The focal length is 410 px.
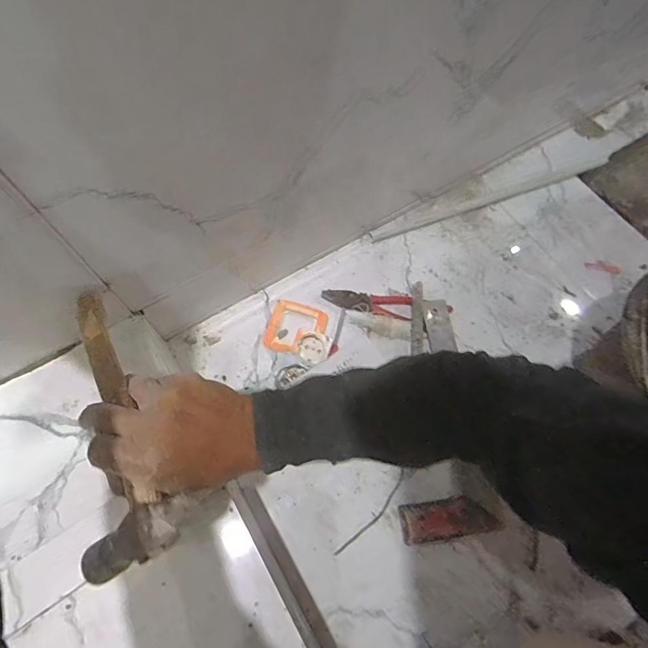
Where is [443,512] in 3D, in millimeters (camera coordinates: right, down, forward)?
(146, 229, 513)

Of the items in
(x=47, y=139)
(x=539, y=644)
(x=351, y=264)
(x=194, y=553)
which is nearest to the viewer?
(x=47, y=139)

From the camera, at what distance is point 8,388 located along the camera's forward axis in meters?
0.434

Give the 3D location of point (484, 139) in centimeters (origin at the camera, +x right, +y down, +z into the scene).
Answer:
(30.5, -35.3, 76.0)

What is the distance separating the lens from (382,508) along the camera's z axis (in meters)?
0.515

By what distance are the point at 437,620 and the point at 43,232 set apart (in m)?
0.562

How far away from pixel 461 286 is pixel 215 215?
0.400m

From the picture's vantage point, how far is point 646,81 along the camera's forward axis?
0.884 metres

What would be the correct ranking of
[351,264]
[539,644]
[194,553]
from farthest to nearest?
[351,264] > [539,644] > [194,553]

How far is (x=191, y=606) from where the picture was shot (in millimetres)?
378

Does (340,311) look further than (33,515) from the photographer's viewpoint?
Yes

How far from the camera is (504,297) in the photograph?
0.639 meters

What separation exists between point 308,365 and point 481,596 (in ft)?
1.103

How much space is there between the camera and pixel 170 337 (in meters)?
0.574

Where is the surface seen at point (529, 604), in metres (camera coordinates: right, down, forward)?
(0.234, 0.319, 0.487)

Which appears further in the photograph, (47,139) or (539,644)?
(539,644)

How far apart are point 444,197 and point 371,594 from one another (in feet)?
1.914

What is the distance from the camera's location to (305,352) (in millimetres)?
569

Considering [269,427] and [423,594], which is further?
[423,594]

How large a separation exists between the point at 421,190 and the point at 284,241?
0.244 meters

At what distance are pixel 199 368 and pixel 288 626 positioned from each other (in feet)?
1.028

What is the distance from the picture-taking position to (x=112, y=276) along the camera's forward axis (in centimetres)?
40.1

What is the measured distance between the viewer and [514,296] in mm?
641
